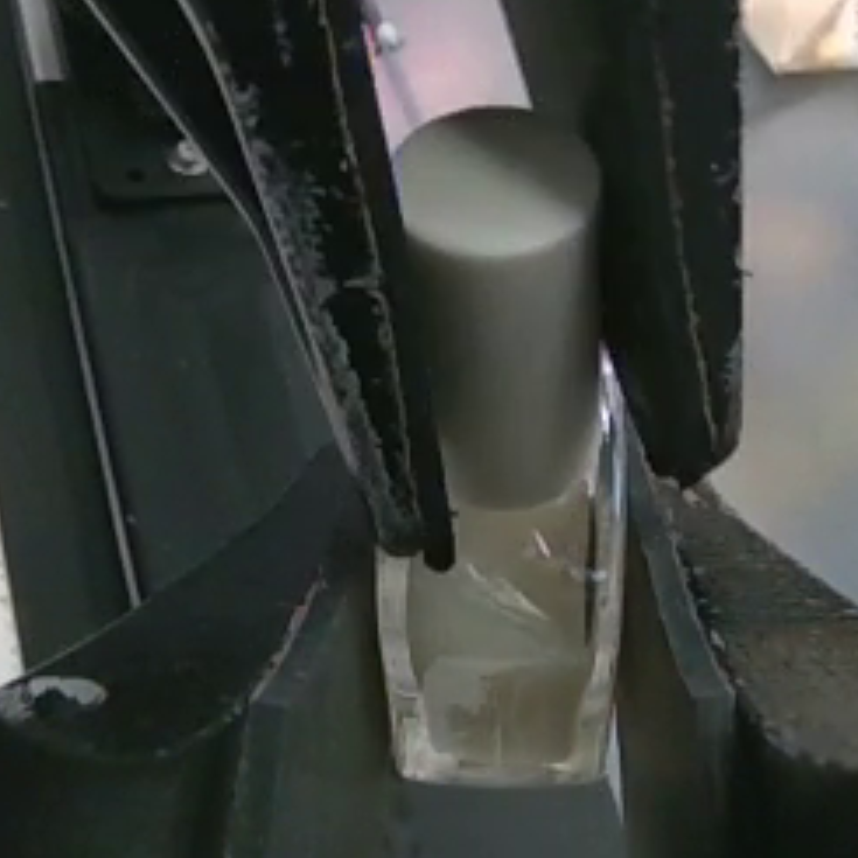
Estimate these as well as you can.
What would you say the width of the silver-grey cap is? Answer: 1.3 cm
If I drew a straight line from the bottle @ (502, 639) to the silver-grey cap @ (495, 183), how long would it be? Answer: 4.4 cm
Estimate the camera's range to the bottle @ (502, 639). Answer: 11.8 cm
